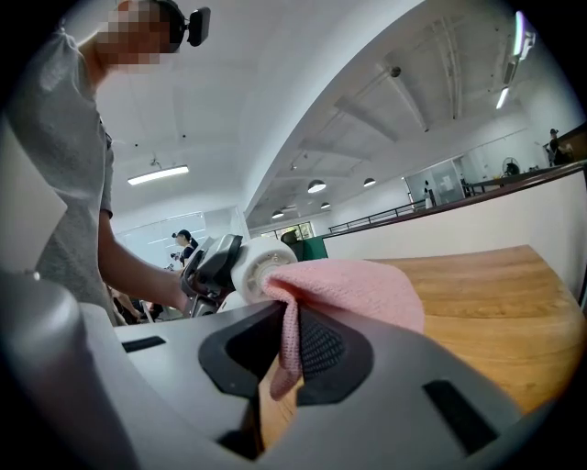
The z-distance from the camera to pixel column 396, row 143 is 4.0 m.
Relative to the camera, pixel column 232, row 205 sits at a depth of 3.4 m.
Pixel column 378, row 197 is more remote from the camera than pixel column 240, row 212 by 1.8 m.
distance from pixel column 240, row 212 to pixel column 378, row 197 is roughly 5.4 m
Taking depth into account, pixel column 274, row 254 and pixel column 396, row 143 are 6.4 m apart.
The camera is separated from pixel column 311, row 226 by 5.9 m.
